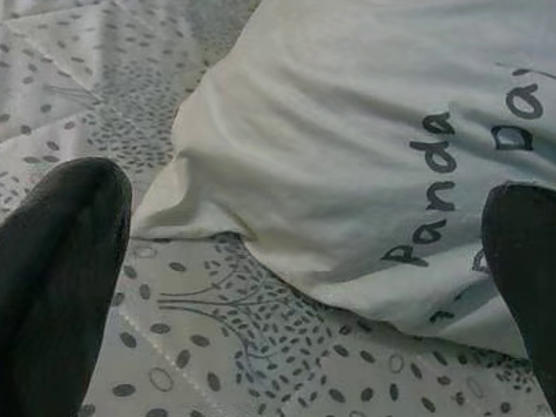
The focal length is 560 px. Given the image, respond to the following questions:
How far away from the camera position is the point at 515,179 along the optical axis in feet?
0.85

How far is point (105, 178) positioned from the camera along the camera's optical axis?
9.1 cm

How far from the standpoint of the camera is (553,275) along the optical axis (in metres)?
0.08

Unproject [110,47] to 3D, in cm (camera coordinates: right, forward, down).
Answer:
(-12.1, 39.7, -11.7)

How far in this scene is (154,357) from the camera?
254mm

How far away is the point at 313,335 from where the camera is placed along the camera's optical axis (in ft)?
0.96

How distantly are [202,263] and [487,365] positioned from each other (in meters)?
0.17

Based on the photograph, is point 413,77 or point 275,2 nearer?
point 413,77

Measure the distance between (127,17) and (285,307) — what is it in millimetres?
273

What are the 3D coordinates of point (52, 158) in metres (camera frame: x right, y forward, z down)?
(-0.124, 0.307, -0.027)

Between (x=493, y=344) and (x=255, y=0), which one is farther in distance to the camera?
(x=255, y=0)

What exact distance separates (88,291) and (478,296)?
0.754 feet

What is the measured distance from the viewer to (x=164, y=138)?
1.156 feet

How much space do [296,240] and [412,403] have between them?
0.10 m

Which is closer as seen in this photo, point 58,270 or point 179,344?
point 58,270

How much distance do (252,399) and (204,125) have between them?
134 mm

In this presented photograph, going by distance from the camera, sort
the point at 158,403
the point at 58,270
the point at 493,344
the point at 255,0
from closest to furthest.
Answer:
the point at 58,270 < the point at 158,403 < the point at 493,344 < the point at 255,0

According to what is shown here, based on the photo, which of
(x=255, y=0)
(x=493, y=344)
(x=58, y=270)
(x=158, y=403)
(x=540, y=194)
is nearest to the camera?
(x=58, y=270)

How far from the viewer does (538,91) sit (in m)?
0.27

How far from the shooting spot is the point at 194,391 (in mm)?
251

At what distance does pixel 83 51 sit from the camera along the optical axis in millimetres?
381

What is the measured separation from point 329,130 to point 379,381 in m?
0.13

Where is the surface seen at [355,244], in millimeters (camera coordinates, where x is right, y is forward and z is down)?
(37, 265, 16)
